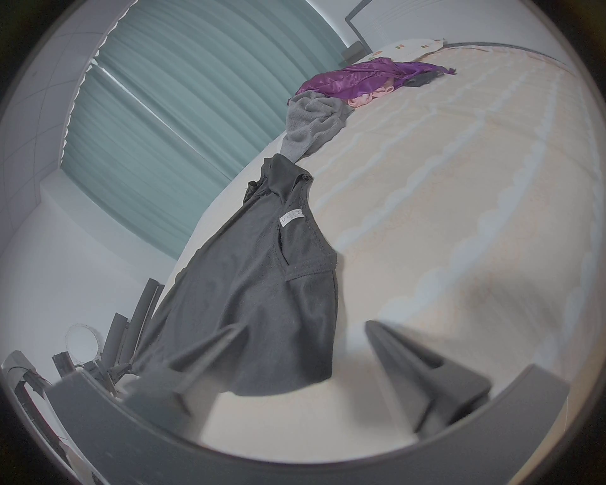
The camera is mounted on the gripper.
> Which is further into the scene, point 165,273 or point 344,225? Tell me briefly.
Point 165,273, by depth.
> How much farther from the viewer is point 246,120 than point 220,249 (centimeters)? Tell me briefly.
Estimated 86.0 centimetres.
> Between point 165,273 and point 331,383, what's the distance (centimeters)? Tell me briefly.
roughly 276.1 centimetres
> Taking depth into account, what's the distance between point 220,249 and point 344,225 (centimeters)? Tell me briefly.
Around 29.4 centimetres, point to point.
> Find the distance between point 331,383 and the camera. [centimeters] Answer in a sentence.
It's roughly 8.3 centimetres from the lens.
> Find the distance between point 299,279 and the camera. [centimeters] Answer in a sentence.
I'd estimate 13.4 centimetres.
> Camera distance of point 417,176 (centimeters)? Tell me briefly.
Maybe 12.5 centimetres.
